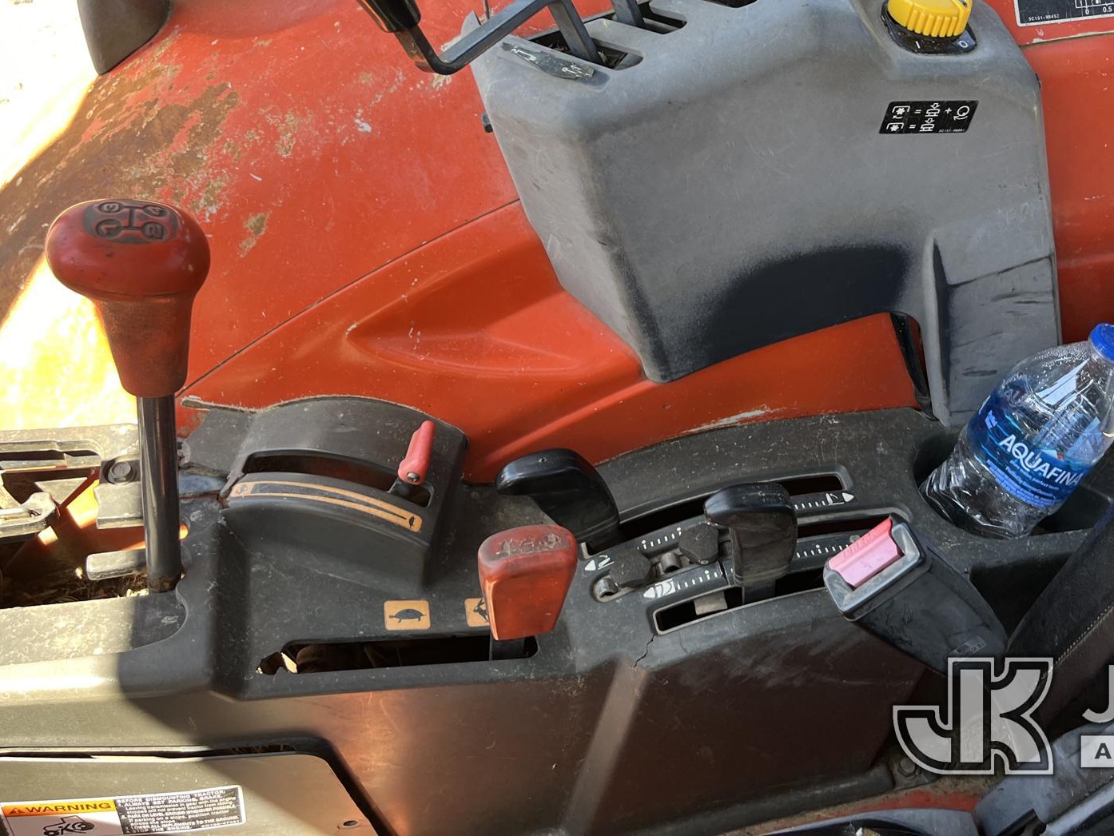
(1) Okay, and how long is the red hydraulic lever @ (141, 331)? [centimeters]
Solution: 22 cm
